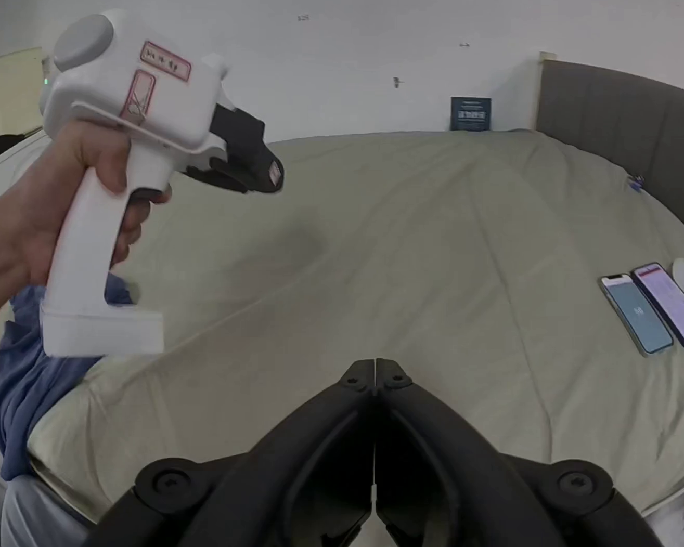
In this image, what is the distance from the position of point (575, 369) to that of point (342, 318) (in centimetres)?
27.8

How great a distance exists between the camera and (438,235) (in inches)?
17.76

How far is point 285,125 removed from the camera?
3.555 ft

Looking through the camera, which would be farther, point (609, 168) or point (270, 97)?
point (270, 97)

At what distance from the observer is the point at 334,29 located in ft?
2.725

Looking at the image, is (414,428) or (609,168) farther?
(609,168)

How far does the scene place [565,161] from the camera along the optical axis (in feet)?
1.945

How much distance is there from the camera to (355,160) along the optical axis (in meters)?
0.740

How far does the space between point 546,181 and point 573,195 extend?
0.255ft

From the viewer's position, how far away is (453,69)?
0.894 m

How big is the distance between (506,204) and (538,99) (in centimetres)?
78.5

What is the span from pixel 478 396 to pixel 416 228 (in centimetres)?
29.4

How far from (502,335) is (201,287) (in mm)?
412

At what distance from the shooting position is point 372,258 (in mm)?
427

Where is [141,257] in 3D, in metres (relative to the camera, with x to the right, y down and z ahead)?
(-0.393, -0.019, 0.497)

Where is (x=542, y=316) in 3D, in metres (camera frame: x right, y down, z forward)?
(0.246, 0.061, 0.308)

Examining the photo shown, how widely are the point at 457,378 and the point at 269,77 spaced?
1174 millimetres

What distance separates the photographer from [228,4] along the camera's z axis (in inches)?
29.96

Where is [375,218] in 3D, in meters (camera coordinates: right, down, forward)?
(0.058, -0.095, 0.505)

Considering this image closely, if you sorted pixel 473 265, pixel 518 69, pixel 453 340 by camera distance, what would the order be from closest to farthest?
pixel 453 340, pixel 473 265, pixel 518 69

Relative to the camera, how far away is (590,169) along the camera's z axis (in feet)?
1.760

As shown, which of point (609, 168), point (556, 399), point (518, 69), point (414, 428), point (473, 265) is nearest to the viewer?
point (414, 428)
